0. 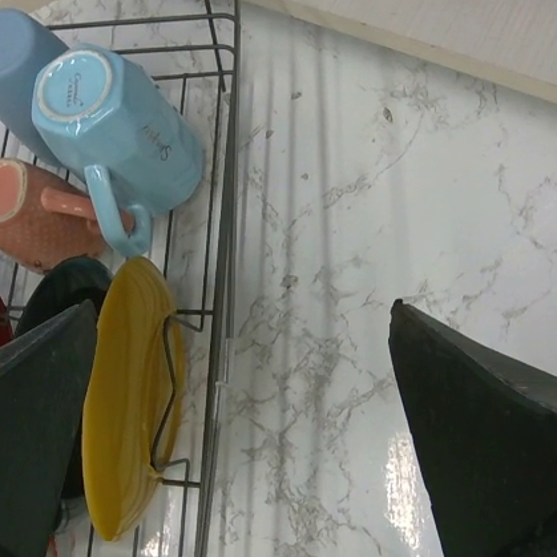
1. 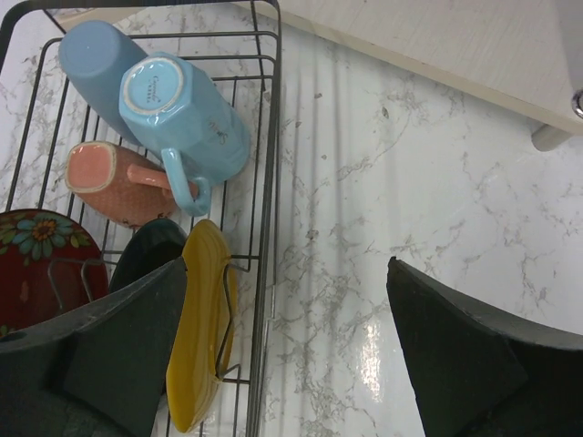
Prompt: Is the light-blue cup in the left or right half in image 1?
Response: left

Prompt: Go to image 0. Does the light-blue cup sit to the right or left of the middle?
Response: left

